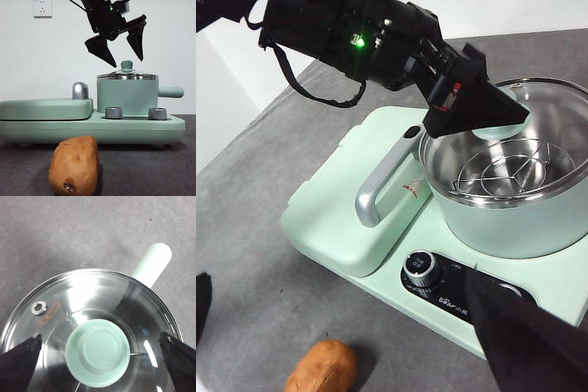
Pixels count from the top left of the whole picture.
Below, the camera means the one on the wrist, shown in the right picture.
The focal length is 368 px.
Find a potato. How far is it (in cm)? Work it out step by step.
Pixel: (322, 367)
Edge pixels: (296, 366), (357, 366)
Size in the image = 357 − 296 = 61 px
Physical size ≈ 6.5 cm
Depth = focal length × physical size ÷ size in the image = 368 × 6.5 ÷ 61 = 39.2 cm
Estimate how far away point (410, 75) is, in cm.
29.3
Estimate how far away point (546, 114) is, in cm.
35.7
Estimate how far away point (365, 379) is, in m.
0.398
